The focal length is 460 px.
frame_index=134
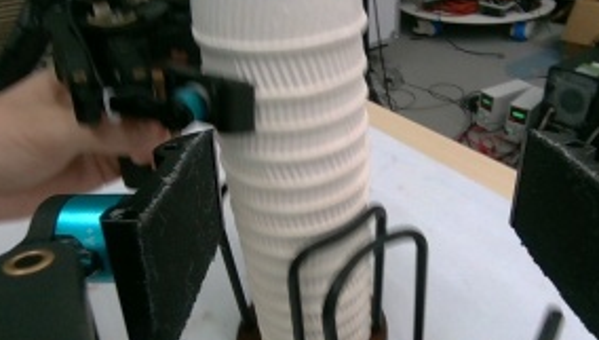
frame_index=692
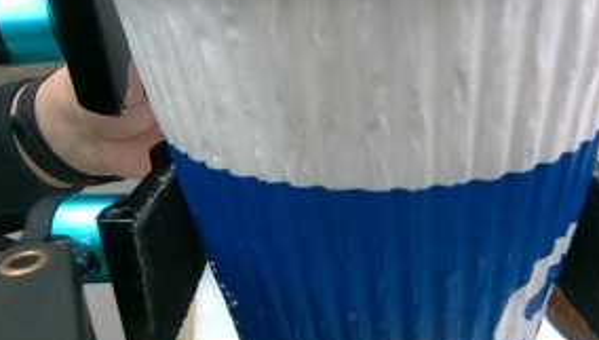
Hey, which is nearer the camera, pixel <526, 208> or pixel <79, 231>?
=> Pixel <526, 208>.
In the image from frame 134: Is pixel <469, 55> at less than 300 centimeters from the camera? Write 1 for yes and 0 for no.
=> 1
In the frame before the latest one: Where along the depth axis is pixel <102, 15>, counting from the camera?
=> 22.5 centimeters.
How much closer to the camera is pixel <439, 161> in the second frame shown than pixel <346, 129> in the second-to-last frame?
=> 16.0 centimeters.
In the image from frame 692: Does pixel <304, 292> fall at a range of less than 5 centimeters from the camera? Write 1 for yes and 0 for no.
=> 0
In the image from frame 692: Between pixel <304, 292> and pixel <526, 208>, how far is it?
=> 3.3 centimeters.
